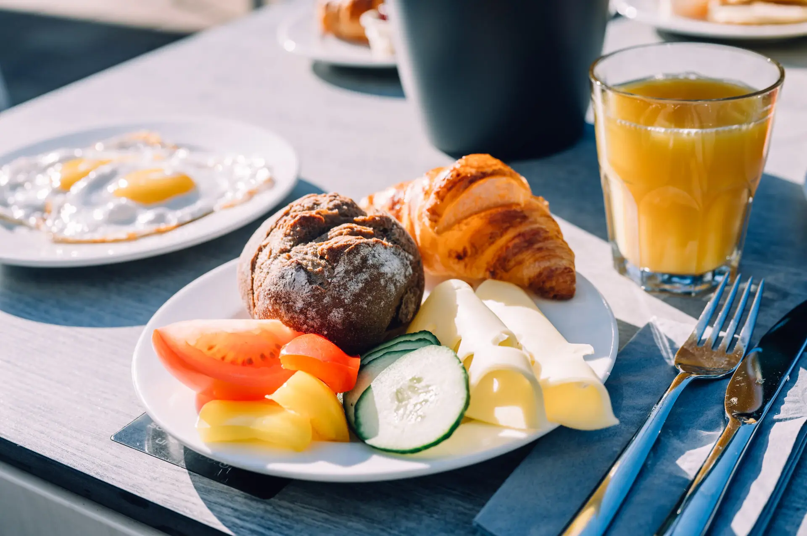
camera range to the drinking glass at (681, 156) (centimeters): 55.3
the rolled cheese slice at (552, 360) depth (from camera) (centimeters): 47.0
line length the tomato slice at (224, 357) to the white plate at (353, 454) (centimeters): 7.2
the croissant at (483, 226) depth (centimeters): 56.1
the rolled cheese slice at (552, 360) to the croissant at (483, 226) straight line (centimeters): 11.0
the white plate at (353, 454) z distance from camera (centimeters): 44.5
lens-to-tomato slice at (224, 357) distance (centimeters): 47.7
est. distance the dark bread roll at (332, 271) to the drinking glass at (681, 156) (centimeters): 17.8
